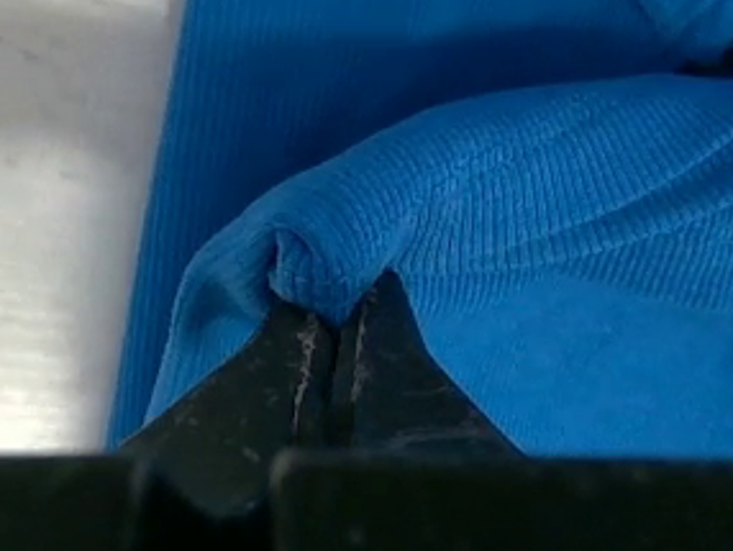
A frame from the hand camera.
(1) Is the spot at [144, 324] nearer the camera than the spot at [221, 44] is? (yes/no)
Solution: No.
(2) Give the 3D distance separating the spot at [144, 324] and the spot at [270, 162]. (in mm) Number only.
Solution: 39
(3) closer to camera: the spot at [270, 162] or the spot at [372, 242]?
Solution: spot at [372, 242]
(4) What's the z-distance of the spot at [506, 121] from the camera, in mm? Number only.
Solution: 151
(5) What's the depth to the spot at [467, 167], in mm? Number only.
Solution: 148
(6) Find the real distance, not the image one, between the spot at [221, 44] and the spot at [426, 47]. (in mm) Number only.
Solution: 34
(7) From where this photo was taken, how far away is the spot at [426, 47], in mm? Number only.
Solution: 163
